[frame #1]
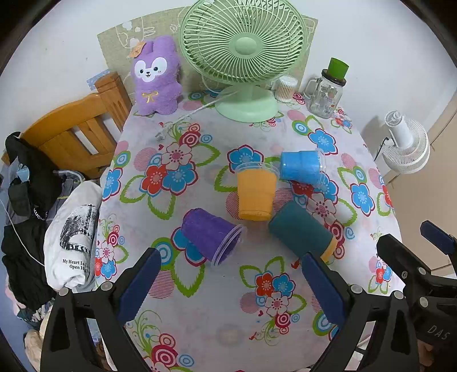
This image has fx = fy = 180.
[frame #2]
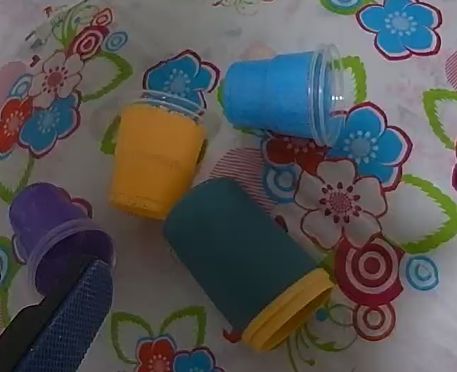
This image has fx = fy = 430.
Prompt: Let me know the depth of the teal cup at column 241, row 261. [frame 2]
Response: 25.9 cm

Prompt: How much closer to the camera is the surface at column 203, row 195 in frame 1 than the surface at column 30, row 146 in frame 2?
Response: 7.9 cm

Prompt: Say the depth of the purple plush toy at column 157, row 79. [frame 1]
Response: 32.7 cm

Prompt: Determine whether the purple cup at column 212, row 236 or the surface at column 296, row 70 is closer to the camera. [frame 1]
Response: the purple cup at column 212, row 236

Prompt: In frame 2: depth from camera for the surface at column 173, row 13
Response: 43.9 cm

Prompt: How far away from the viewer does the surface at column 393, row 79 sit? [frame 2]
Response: 34.9 cm

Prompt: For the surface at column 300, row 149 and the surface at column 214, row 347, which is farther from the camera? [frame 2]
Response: the surface at column 300, row 149

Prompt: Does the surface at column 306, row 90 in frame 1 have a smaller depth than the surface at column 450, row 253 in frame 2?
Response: nope

